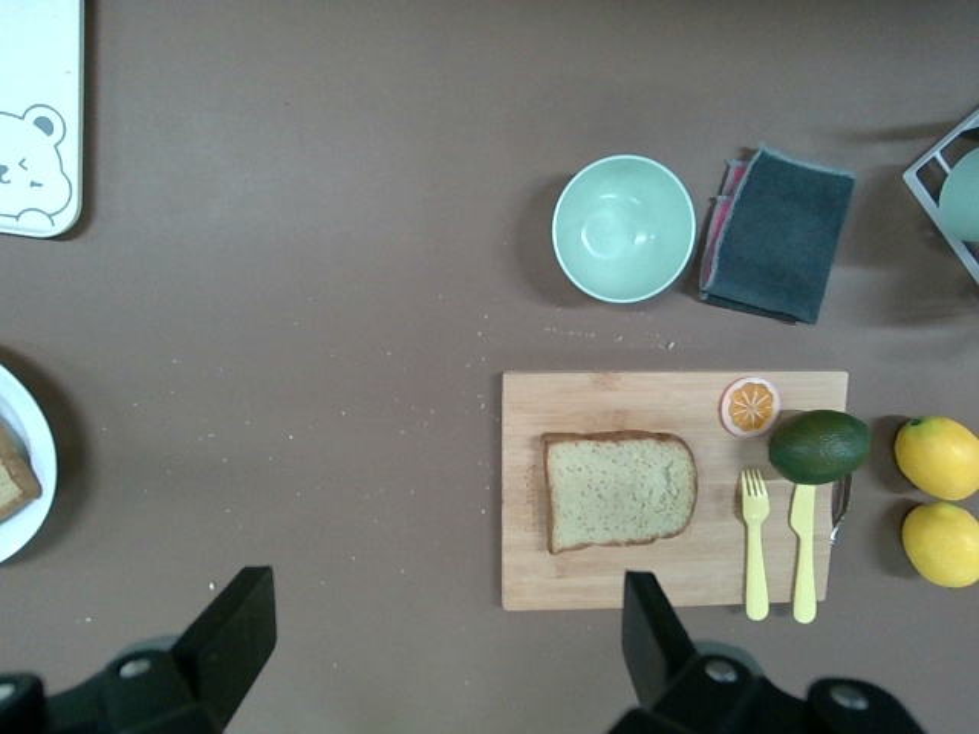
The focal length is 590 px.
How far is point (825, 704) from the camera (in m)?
0.10
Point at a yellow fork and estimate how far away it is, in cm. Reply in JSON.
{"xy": [753, 485], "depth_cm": 56.3}
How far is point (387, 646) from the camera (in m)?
0.60
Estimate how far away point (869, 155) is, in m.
0.54
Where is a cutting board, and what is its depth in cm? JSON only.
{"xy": [698, 566], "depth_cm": 58.3}
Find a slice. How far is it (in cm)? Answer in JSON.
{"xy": [620, 485], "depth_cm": 54.7}
